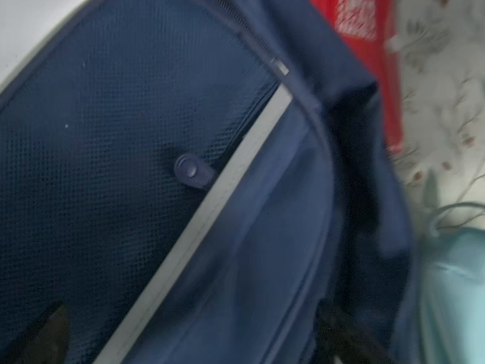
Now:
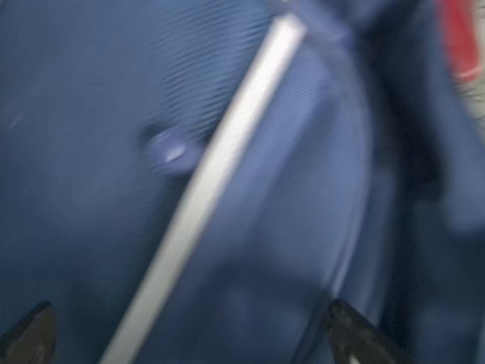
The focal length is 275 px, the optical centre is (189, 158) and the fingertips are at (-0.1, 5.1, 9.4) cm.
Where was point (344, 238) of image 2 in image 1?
[313, 253]
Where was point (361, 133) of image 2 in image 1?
[328, 178]
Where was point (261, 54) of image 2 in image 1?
[266, 109]
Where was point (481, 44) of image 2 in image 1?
[403, 129]
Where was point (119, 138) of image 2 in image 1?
[151, 154]
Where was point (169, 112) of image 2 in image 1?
[186, 140]
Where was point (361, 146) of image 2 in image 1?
[327, 188]
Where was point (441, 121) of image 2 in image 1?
[378, 178]
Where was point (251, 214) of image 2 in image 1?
[244, 227]
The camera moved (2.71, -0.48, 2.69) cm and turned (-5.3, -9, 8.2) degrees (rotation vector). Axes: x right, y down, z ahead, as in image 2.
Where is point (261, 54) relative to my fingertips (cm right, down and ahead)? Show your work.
Same point in image 1: (266, 109)
Lens distortion: small
With the camera's turn undone = (266, 109) rotated by (5.3, 9, -8.2) degrees = (307, 64)
Disparity in x = 307 - 261 = 46 px
Pixels from centre = 307 - 189 = 118 px
Depth = (focal length · move right - pixels from centre · move ahead) / disparity = (275 · 2.71 - 118 · 2.69) / 46 = (745.25 - 317.42) / 46 = 427.83 / 46 = 9.3 cm
Right of the camera ≈ 2.4 cm
Down from the camera ≈ -3.3 cm
Offset = (right, down, depth) - fingertips = (2.4, -3.3, 9.3) - (-0.1, 5.1, 9.4) = (2.5, -8.4, -0.1) cm
Between the fingers? no
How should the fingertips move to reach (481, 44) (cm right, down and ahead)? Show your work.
Same point in image 1: (403, 129)
Lens distortion: small, but non-square pixels can throw off triangulation
Estimated depth ≈ 16.4 cm
Right of the camera ≈ 17.4 cm
Down from the camera ≈ -6.4 cm
Offset = (right, down, depth) - fingertips = (17.4, -6.4, 16.4) - (-0.1, 5.1, 9.4) = (17.5, -11.5, 7.0) cm
Between the fingers? no
